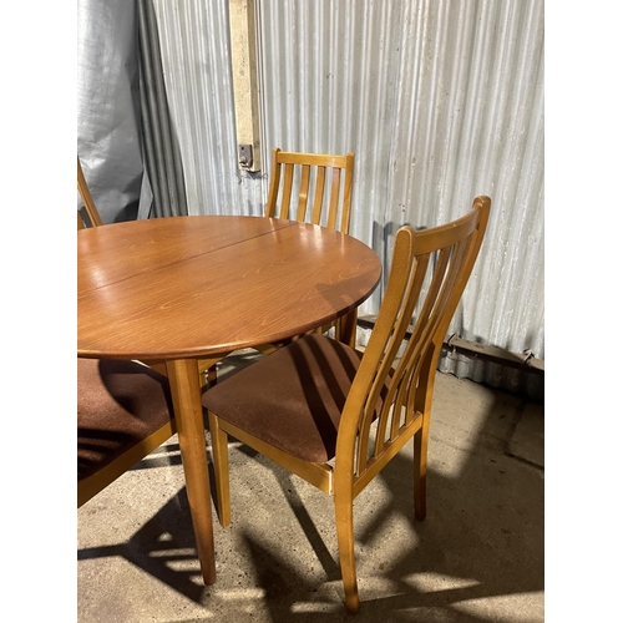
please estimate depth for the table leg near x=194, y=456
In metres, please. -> 1.38 metres.
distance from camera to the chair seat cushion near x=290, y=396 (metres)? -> 1.48 metres.
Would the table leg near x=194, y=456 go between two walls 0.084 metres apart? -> Yes.
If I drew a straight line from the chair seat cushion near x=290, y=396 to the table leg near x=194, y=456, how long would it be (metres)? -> 0.27 metres.
